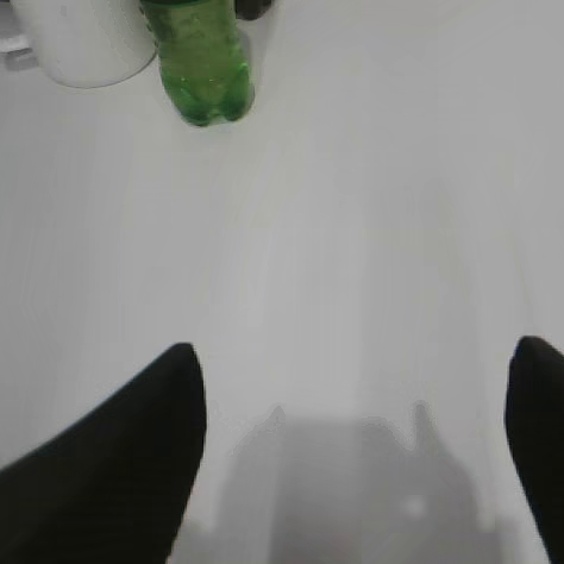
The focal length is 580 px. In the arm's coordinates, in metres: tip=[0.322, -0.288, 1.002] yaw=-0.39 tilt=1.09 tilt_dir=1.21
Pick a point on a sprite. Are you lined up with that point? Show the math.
Sprite: pixel (201, 60)
Going straight down, the gripper lands at: (373, 558)
Gap right in the image ≈ -0.098 m
Gap up in the image ≈ 0.270 m
Image right, in the arm's axes = (cos(yaw), sin(yaw)) = (cos(-0.39), sin(-0.39)) = (0.925, -0.380)
Image up, in the arm's axes = (-sin(yaw), cos(yaw)) = (0.380, 0.925)
Move = gap right · image right + gap up · image up = -0.098 · (0.925, -0.380) + 0.270 · (0.380, 0.925) = (0.012, 0.287) m
New position = tip + move = (0.322, -0.288) + (0.012, 0.287) = (0.334, -0.001) m
Length of the move = √(0.012² + 0.287²) = 0.287 m
Lined up (within 0.02 m)? 0.287 ≥ 0.02, so no
